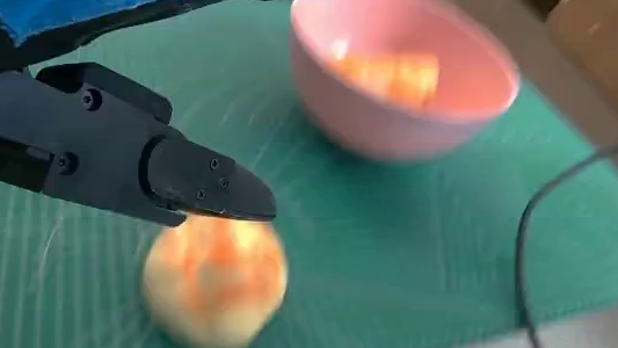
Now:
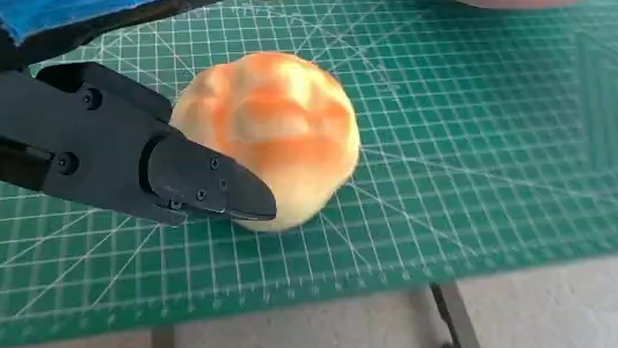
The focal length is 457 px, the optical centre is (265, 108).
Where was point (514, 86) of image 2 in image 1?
[392, 220]
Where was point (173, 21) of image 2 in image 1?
hidden
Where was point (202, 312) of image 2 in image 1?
out of view
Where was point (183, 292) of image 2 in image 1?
out of view
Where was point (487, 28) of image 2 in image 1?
[372, 172]
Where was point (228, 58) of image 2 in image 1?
hidden
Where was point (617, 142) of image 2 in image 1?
[461, 261]
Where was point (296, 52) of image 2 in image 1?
hidden
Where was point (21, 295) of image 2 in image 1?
out of view
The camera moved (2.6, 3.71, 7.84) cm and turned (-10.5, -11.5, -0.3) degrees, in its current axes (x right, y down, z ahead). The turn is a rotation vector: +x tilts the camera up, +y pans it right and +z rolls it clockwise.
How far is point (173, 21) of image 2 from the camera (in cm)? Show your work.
Match in image 1: hidden, so can't triangulate
Depth ~ 26.0 cm
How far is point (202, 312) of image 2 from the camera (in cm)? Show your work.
Match in image 1: out of view, so can't triangulate
Depth ~ 16.5 cm
